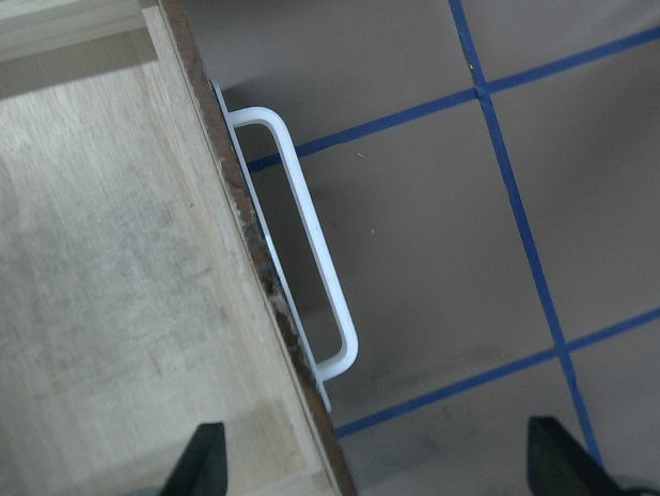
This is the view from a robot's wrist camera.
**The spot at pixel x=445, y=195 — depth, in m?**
0.414 meters

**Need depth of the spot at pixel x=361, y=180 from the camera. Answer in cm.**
40.9 centimeters

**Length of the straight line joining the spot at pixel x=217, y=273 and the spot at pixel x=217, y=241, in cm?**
2.0 centimeters

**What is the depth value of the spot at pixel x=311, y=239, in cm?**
28.4 centimeters

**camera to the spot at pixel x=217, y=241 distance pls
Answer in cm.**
30.5 centimeters

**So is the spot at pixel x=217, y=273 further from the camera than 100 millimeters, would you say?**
Yes

